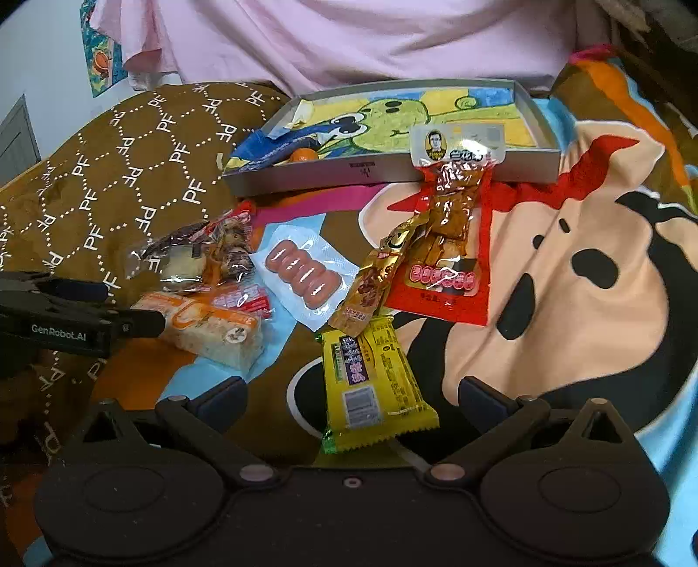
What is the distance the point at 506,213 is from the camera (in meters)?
0.246

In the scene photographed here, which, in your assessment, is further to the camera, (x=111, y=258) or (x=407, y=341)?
(x=111, y=258)

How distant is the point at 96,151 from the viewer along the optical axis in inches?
13.13

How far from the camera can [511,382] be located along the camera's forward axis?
0.161 metres

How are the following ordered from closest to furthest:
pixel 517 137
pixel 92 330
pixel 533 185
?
pixel 92 330
pixel 533 185
pixel 517 137

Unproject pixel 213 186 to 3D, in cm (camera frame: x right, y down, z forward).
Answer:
(-17.3, -14.2, 36.2)

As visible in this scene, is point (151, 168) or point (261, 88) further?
point (261, 88)

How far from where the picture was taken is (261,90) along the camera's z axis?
43.6 cm

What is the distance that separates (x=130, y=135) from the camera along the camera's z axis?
1.166ft

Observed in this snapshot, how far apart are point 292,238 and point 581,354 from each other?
0.758 ft

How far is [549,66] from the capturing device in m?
0.338

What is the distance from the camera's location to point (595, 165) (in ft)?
0.735

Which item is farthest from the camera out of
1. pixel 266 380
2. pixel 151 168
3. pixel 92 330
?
pixel 151 168

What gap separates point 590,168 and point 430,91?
0.280 m

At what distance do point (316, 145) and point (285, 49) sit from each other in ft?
0.792

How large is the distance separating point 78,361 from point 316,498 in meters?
0.299

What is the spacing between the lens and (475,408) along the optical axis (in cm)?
10.8

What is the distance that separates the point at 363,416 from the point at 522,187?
0.234 metres

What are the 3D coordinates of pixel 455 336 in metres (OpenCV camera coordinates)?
(0.067, 0.023, 0.204)

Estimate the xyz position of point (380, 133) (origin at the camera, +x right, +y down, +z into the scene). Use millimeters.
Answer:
(34, -205, 364)

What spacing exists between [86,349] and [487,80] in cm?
53.9

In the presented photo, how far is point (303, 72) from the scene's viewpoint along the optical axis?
1.434 ft

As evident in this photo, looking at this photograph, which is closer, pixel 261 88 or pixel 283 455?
pixel 283 455
